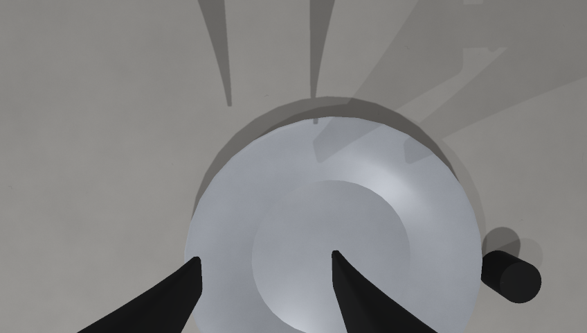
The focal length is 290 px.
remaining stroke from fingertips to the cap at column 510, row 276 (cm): 8.1
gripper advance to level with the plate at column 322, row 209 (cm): 10.0
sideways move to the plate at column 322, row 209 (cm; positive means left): -3.7
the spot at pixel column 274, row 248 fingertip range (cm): 10.4
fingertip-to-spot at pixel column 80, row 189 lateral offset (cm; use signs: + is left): 15.1
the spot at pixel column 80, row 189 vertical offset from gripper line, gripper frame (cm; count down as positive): -2.1
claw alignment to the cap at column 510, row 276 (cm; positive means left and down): [-17.3, 4.1]
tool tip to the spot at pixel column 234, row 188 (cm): 9.7
